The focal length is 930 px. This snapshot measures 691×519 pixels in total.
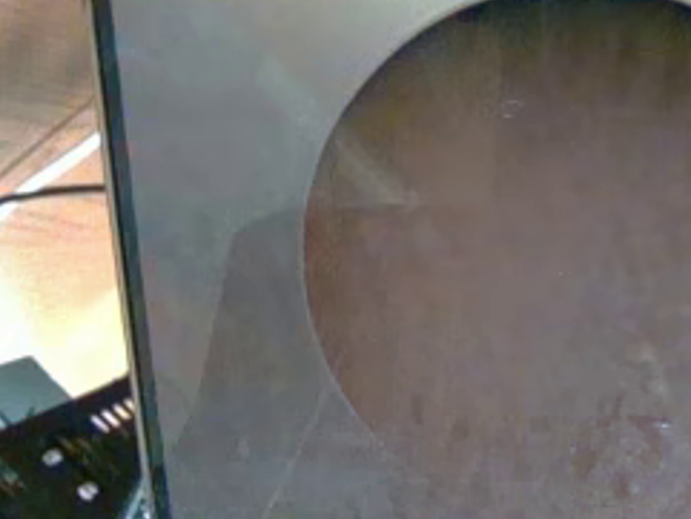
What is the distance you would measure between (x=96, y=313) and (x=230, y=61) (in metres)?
0.91

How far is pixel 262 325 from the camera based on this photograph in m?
0.08

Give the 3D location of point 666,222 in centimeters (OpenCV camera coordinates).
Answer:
(2.6, -0.3, 7.3)

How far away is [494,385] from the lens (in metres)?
0.08

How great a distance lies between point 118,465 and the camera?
43.8cm

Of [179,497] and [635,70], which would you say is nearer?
[635,70]

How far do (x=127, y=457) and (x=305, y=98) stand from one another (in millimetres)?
387

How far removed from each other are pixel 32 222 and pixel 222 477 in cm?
63.8

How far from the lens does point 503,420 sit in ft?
0.27

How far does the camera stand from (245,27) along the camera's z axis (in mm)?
76

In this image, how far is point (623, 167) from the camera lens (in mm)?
72

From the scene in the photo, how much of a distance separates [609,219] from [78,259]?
78.9 centimetres

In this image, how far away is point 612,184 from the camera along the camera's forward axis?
7.3cm

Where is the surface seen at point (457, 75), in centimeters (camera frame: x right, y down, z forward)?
(0.9, -1.4, 7.4)

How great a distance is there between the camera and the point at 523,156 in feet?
0.24

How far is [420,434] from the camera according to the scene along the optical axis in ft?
0.27

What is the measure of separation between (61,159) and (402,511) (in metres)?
0.59

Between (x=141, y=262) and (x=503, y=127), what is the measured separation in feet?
0.11

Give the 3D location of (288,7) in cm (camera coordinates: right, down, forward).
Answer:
(-0.4, -1.9, 7.5)
